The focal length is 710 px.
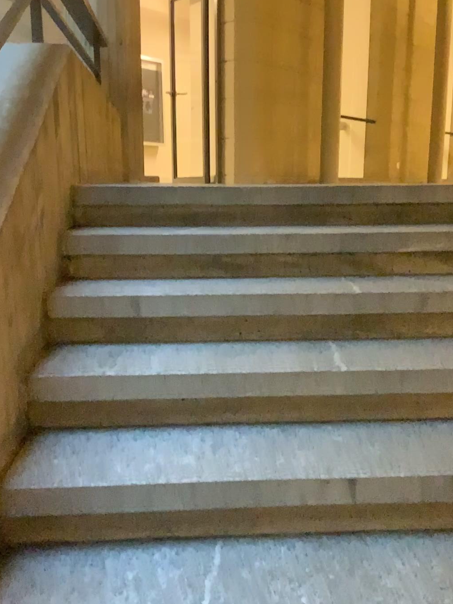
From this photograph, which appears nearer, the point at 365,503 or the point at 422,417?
the point at 365,503

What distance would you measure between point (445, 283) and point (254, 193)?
812mm

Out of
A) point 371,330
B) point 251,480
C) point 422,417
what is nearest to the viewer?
point 251,480

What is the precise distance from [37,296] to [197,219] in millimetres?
879

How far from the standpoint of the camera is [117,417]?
1.81 m

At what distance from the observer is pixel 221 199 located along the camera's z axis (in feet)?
8.88

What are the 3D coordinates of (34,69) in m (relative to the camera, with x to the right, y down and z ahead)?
(-0.66, -0.79, 2.49)

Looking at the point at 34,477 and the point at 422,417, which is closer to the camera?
the point at 34,477

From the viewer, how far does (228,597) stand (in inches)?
52.6

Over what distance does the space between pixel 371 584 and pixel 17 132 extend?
4.99 feet

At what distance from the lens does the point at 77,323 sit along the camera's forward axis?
6.86ft

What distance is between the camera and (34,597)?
1.34 m

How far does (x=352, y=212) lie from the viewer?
2.73 metres

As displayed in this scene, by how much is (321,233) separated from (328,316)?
56 cm

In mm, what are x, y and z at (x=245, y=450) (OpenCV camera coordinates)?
(44, 360, 1709)

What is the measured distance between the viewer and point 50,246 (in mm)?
2189

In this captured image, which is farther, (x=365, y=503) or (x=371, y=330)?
(x=371, y=330)

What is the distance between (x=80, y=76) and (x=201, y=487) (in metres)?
2.08

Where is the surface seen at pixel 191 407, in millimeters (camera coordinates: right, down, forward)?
(-91, 270, 1820)

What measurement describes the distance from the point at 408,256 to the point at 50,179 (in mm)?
1228

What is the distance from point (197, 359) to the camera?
197cm

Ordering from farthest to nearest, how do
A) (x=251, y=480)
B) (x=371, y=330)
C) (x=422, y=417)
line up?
(x=371, y=330) → (x=422, y=417) → (x=251, y=480)

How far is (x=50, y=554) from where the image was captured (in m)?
1.50
